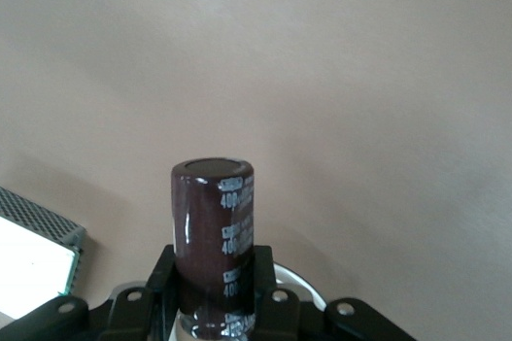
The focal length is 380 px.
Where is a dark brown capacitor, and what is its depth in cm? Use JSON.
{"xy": [214, 187], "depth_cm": 12.8}
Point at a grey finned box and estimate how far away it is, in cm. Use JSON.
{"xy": [11, 250], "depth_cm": 34.4}
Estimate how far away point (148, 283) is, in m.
0.128
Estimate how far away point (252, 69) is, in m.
0.309
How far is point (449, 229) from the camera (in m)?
0.303
